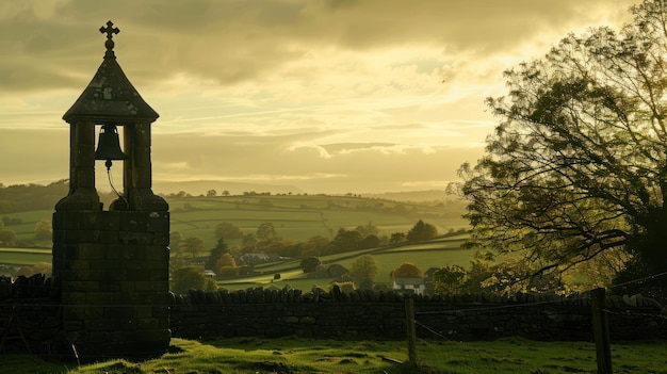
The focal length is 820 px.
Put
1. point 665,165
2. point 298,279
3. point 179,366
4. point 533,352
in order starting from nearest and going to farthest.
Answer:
point 179,366, point 533,352, point 665,165, point 298,279

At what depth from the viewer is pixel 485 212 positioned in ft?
104

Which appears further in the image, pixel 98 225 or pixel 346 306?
pixel 346 306

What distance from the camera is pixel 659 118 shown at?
29.8 m

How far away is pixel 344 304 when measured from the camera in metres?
21.2

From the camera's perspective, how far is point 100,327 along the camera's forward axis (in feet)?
54.5

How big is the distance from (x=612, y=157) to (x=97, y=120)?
1915 centimetres

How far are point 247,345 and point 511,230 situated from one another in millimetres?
15646

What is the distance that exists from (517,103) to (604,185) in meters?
4.51

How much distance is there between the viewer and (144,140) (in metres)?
17.6

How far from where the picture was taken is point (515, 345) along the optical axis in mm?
20453

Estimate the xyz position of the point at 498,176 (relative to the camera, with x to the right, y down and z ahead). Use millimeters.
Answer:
(6237, -404, 31125)

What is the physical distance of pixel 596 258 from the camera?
34.8 metres

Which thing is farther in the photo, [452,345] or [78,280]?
[452,345]

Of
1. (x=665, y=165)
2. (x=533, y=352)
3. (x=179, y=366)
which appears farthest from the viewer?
(x=665, y=165)

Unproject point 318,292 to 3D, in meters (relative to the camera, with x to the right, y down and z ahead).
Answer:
(-0.40, 2.74, 21.31)

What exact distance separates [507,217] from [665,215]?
219 inches

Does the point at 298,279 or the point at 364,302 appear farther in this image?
the point at 298,279

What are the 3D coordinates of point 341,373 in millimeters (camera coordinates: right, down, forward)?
(149, 3474, 15305)

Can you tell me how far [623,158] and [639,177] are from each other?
3.83 ft

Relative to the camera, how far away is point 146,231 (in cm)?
1698

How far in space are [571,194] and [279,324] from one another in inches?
561

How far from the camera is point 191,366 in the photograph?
49.8 ft
